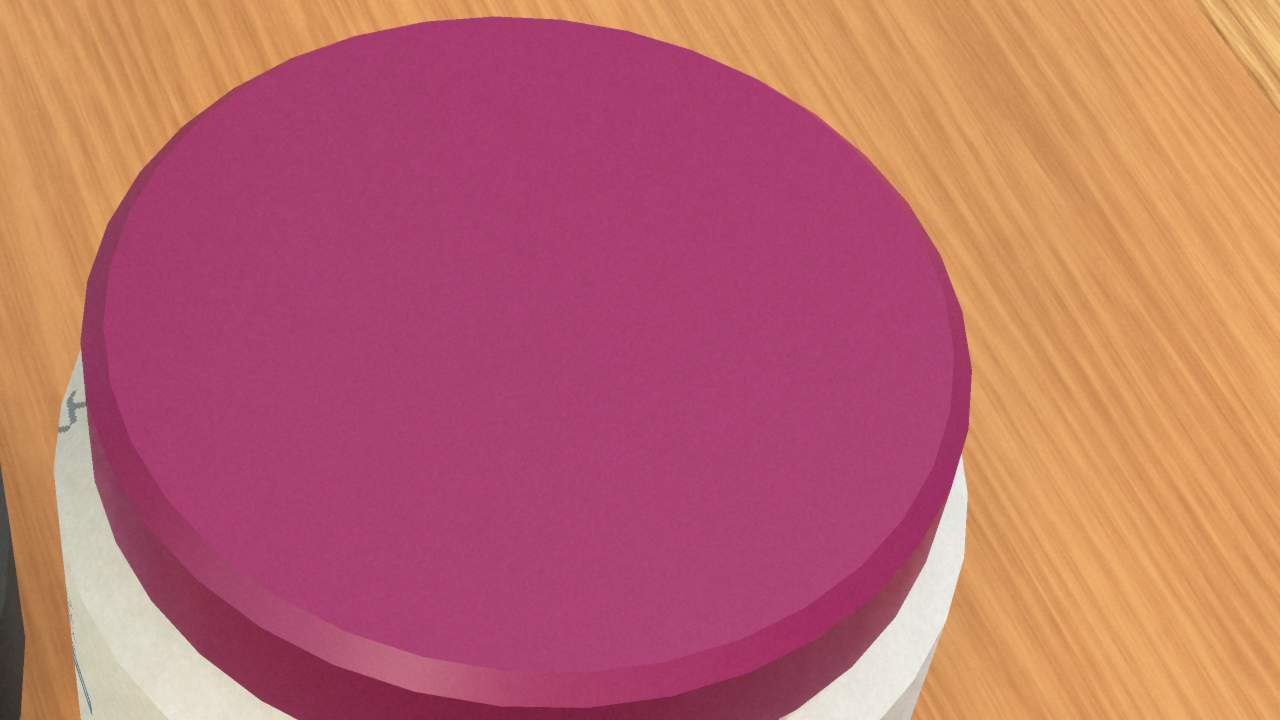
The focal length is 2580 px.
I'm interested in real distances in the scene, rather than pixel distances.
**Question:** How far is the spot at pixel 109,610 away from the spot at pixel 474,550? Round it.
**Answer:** Roughly 4 centimetres.

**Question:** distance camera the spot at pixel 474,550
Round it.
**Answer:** Roughly 21 centimetres.

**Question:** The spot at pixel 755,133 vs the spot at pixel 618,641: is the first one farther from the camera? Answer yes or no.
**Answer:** Yes.

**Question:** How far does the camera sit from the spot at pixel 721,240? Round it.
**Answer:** Roughly 23 centimetres.

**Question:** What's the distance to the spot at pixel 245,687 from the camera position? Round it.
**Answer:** Roughly 21 centimetres.

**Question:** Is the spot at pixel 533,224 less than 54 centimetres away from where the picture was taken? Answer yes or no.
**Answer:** Yes.

